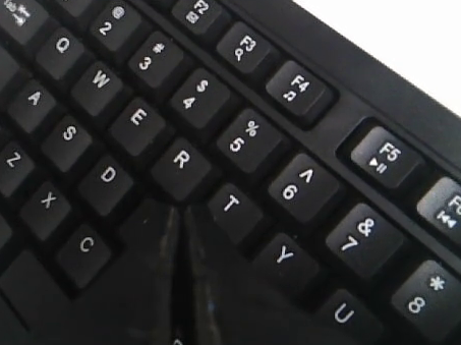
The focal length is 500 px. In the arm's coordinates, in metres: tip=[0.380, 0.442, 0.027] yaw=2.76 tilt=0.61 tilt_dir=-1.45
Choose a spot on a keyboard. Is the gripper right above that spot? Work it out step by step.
Keyboard: pixel (130, 71)
Going straight down, the gripper lands at: (200, 261)
Error right in the picture ~ -0.022 m
Error up in the picture ~ 0.056 m
Picture right, in the arm's axes = (cos(yaw), sin(yaw)) = (cos(2.76), sin(2.76)) = (-0.928, 0.372)
Picture up, in the arm's axes = (-sin(yaw), cos(yaw)) = (-0.372, -0.928)
Move = error right * picture right + error up * picture up = -0.022 * (-0.928, 0.372) + 0.056 * (-0.372, -0.928) = (0.000, -0.060) m
Goal = tip + move = (0.380, 0.442) + (0.000, -0.060) = (0.380, 0.382) m
Length of the move = sqrt(0.000**2 + (-0.060)**2) = 0.060 m
Lined up (within 0.02 m)? 0.060 >= 0.02, so no
